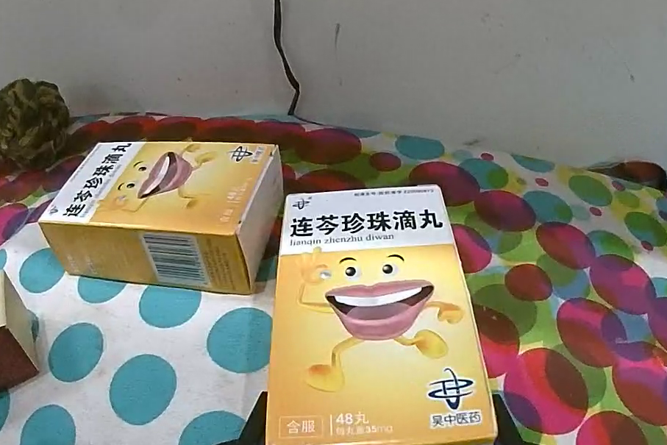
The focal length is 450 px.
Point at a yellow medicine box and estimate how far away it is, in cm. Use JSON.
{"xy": [377, 321], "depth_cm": 11.2}
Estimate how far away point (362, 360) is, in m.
0.105
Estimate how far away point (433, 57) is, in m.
0.193
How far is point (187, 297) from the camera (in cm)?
14.9
